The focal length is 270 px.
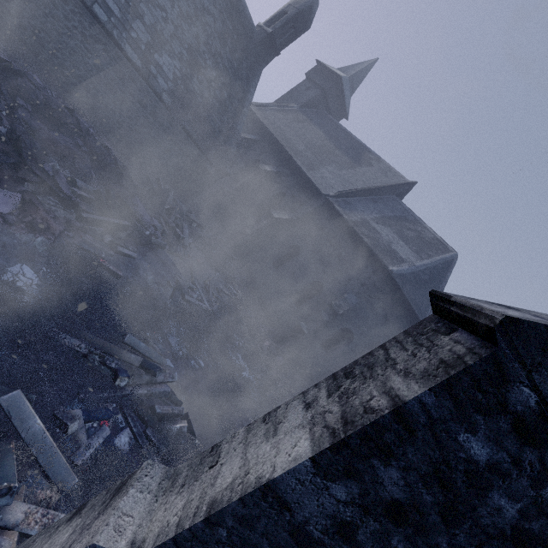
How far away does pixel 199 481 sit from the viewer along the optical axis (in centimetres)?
183

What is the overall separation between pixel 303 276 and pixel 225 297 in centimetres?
511

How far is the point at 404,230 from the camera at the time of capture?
1666cm

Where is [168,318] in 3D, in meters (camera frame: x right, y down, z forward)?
(-2.79, 1.18, 7.22)

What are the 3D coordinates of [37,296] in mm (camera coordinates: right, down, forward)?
(-3635, 348, 4207)

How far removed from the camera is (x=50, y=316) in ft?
14.4

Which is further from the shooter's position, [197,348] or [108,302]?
[197,348]

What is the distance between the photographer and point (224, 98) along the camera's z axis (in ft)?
48.0

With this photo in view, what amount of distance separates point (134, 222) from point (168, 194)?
4.06 meters

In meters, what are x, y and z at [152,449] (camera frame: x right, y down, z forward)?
(-2.02, 2.94, 4.57)

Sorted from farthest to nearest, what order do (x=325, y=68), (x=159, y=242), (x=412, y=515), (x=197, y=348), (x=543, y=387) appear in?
(x=325, y=68)
(x=159, y=242)
(x=197, y=348)
(x=412, y=515)
(x=543, y=387)

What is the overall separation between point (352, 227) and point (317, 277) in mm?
3384

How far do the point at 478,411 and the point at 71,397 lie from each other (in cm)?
498

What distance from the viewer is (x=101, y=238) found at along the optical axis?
6996 mm

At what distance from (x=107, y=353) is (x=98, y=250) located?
2.97 meters

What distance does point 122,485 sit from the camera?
2.09 meters

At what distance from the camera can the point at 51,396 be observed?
3.78m

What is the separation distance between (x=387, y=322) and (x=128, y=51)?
1608cm

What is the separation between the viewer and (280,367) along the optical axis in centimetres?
1295

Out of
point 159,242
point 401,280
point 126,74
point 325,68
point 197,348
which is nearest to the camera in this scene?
point 197,348

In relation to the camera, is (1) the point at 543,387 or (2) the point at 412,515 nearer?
(1) the point at 543,387

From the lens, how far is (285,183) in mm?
18641

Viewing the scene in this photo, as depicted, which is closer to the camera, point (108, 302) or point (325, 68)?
point (108, 302)
